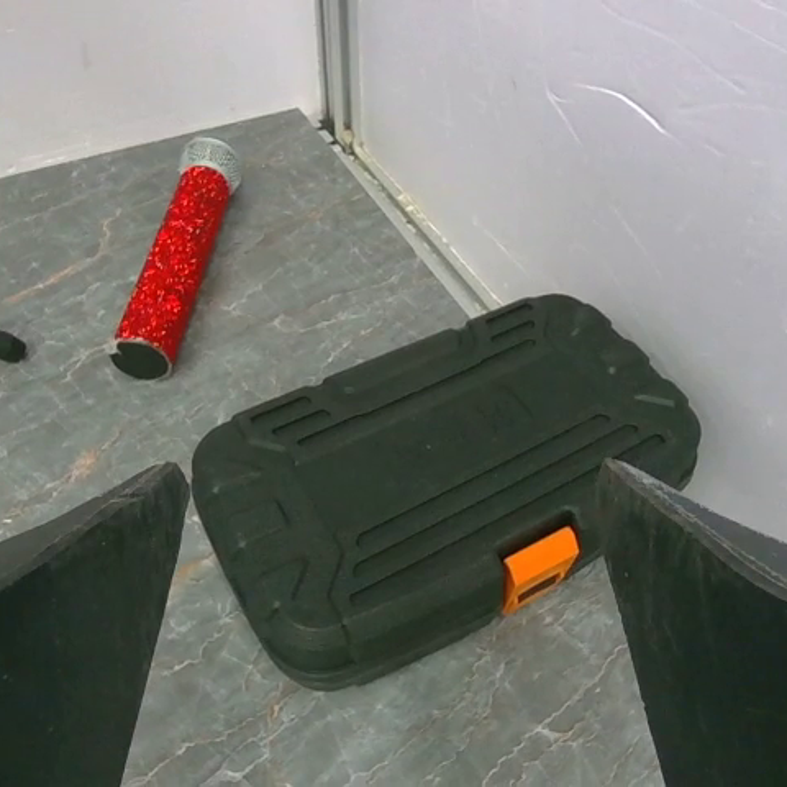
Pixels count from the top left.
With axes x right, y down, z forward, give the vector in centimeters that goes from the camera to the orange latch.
(6.4, 7.4, 31.1)
